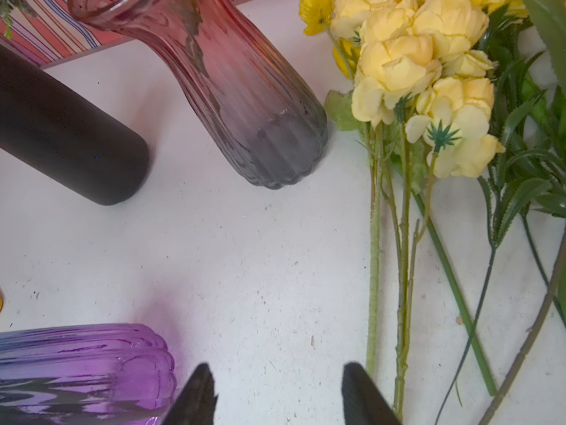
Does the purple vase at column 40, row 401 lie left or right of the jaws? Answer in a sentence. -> To center on the purple vase at column 40, row 401, the arm must translate left.
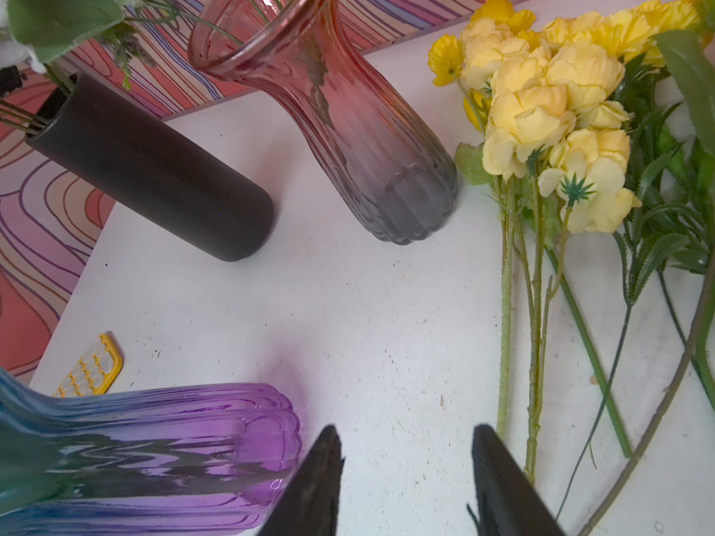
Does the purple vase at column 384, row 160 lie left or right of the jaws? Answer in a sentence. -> To center on the purple vase at column 384, row 160, the arm must translate left.
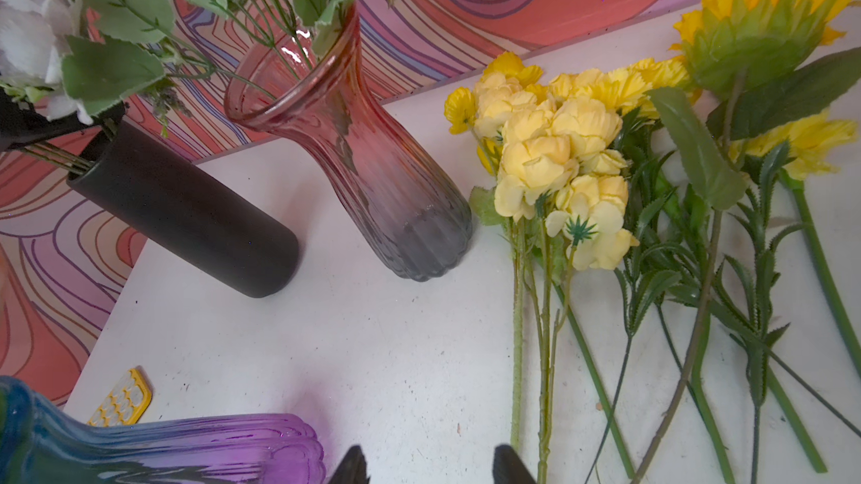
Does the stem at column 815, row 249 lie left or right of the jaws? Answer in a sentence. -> To center on the stem at column 815, row 249, the arm must translate right.
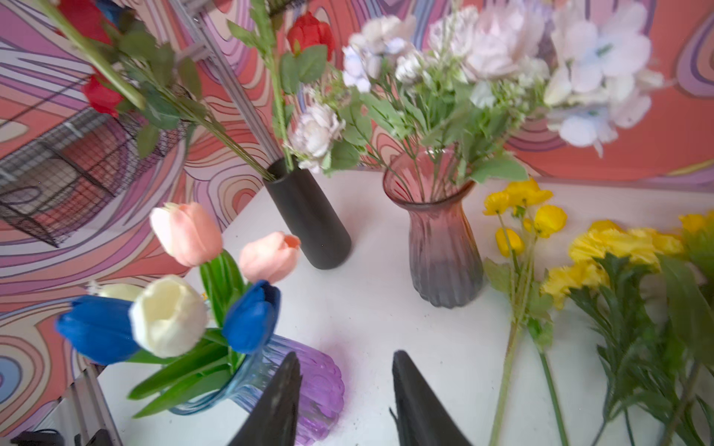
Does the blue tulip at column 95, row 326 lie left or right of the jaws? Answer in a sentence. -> To center on the blue tulip at column 95, row 326, the arm must translate left.
